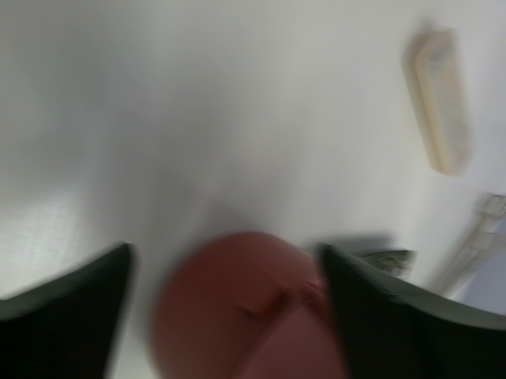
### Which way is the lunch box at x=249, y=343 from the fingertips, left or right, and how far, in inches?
Right 0.4 inches.

